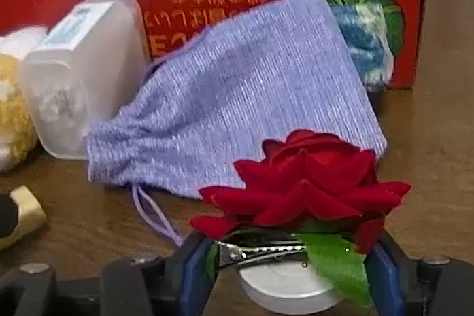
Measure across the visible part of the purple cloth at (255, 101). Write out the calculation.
True size ~ 13.4 cm
Edge pixels: (88, 156), (355, 69)
Size in pixels = sqrt((355 - 88)**2 + (156 - 69)**2) = 281 px
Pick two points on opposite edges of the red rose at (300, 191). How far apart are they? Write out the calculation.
True size ~ 2.6 cm
Edge pixels: (297, 230), (307, 130)
Size in pixels = sqrt((307 - 297)**2 + (230 - 130)**2) = 100 px
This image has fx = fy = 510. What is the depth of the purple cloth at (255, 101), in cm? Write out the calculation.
Distance = focal length * true size / size in pixels = 510 * 13.4 / 281 = 24.3 cm
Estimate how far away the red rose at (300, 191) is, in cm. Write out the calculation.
Distance = focal length * true size / size in pixels = 510 * 2.6 / 100 = 13.3 cm
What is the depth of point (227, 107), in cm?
24.9
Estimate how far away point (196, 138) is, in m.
0.24
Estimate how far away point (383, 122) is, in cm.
27.9
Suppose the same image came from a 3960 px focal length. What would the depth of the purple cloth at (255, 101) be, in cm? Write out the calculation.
Distance = focal length * true size / size in pixels = 3960 * 13.4 / 281 = 188.8 cm
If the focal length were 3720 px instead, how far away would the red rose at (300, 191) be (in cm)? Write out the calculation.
Distance = focal length * true size / size in pixels = 3720 * 2.6 / 100 = 96.7 cm
